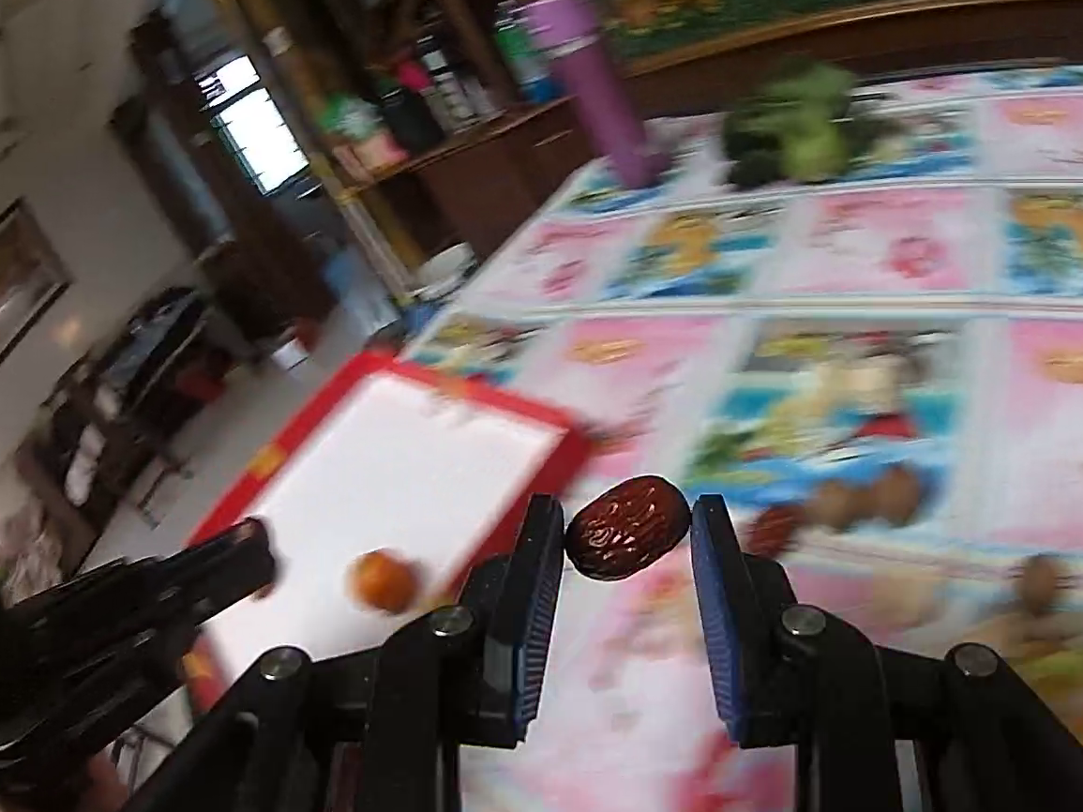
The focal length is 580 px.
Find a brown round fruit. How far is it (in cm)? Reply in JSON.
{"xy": [620, 533], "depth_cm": 12.2}
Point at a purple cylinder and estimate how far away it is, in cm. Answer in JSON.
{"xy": [563, 25], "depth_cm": 47.0}
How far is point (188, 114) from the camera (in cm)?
252.8
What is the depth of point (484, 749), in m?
0.186
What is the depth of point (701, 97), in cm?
127.8
